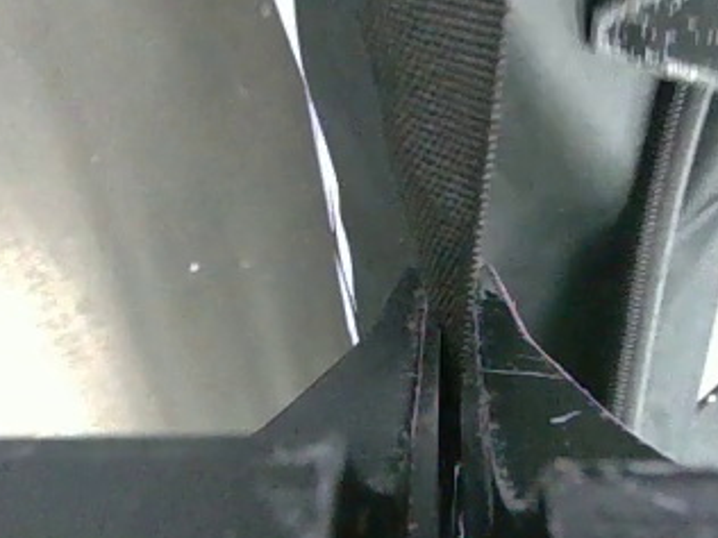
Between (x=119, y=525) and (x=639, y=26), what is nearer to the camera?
(x=119, y=525)

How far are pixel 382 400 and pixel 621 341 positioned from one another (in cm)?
13.6

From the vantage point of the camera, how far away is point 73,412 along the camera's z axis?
26.3 cm

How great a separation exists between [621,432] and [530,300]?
0.426 feet

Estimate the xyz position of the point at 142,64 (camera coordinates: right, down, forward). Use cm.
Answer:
(-5.9, -5.6, 24.6)

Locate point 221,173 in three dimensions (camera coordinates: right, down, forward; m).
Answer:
(-0.040, -0.029, 0.266)

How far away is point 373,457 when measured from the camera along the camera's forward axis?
77mm

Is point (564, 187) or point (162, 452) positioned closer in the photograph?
point (162, 452)

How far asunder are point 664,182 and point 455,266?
0.106 metres

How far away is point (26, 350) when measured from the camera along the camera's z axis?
0.252m

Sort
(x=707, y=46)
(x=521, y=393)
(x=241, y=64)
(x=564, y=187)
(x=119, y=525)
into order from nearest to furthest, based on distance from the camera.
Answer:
(x=119, y=525) < (x=521, y=393) < (x=707, y=46) < (x=564, y=187) < (x=241, y=64)

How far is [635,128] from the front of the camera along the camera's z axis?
0.192m

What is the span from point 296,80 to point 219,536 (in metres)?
0.246

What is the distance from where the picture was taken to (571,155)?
0.627 ft

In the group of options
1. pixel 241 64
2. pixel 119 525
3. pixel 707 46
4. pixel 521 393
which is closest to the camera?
pixel 119 525

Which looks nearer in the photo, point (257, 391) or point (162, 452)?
point (162, 452)

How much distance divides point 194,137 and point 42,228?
48 millimetres

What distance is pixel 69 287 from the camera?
0.253 metres

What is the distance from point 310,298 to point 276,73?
7.4cm

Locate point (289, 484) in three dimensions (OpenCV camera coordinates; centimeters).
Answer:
(-0.3, 0.8, 3.5)

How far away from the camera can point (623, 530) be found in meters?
0.032

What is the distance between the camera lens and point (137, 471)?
0.036 meters

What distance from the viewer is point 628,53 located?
167mm
